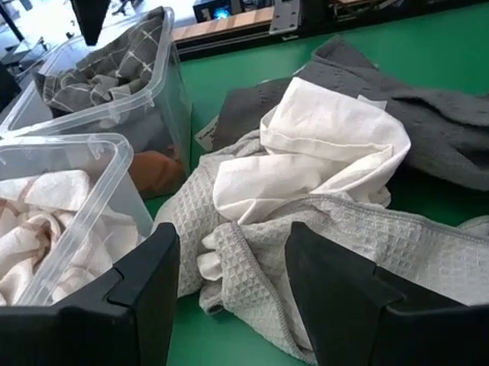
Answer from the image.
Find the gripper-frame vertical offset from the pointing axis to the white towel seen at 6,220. down: 7.9 centimeters
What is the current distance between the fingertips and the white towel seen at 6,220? 26.3 centimeters
